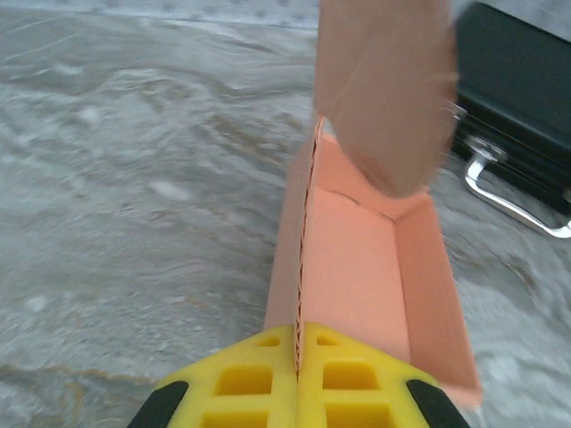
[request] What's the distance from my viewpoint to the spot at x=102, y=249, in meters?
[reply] 0.239
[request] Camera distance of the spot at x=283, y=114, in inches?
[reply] 13.6
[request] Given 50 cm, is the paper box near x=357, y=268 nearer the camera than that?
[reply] Yep
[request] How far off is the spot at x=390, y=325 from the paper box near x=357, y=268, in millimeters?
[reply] 43
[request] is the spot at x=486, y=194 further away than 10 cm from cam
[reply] Yep
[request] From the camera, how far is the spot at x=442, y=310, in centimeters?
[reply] 21.1
